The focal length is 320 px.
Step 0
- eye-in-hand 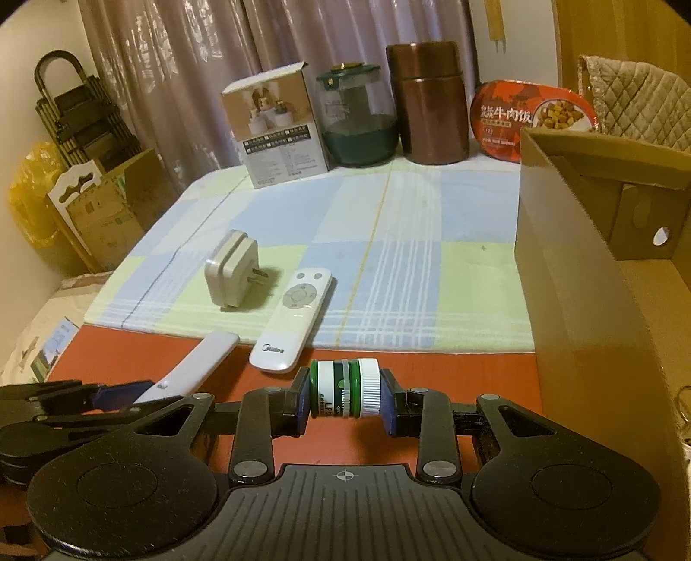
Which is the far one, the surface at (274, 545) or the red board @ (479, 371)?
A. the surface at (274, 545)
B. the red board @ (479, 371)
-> B. the red board @ (479, 371)
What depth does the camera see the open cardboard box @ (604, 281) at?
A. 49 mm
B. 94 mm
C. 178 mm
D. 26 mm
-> B. 94 mm
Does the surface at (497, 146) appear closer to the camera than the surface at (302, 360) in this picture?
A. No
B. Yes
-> A. No
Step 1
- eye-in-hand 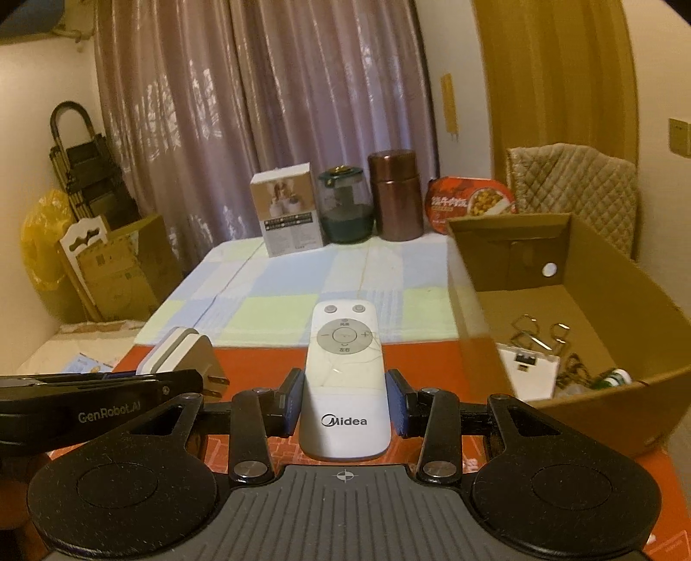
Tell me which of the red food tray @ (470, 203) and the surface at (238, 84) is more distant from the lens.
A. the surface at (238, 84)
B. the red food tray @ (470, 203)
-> A. the surface at (238, 84)
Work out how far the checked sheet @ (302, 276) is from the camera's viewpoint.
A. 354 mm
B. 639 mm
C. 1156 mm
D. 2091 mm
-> B. 639 mm
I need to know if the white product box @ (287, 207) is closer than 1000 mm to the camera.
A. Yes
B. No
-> A. Yes
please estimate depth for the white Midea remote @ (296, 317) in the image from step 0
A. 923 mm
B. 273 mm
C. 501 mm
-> B. 273 mm
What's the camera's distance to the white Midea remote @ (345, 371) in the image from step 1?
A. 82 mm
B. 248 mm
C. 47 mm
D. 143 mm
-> D. 143 mm
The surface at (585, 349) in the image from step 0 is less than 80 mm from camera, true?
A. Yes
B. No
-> B. No
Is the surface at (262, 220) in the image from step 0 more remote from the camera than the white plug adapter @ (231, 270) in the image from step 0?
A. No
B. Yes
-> B. Yes
